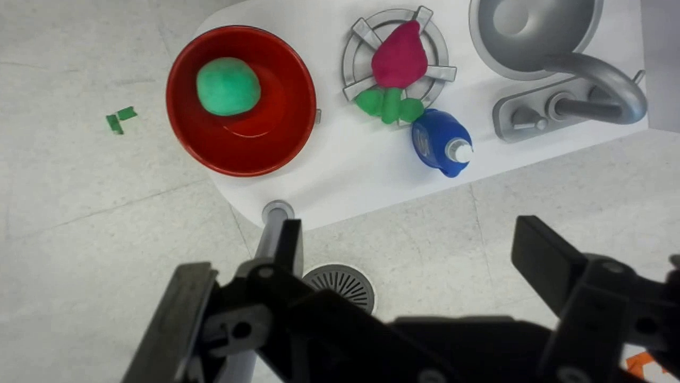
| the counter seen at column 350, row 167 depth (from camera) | 50.7 cm |
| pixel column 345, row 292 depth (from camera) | 104.1 cm |
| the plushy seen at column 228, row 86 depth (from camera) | 40.0 cm |
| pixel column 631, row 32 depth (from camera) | 47.8 cm |
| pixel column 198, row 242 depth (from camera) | 102.3 cm |
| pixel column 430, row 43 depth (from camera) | 46.8 cm |
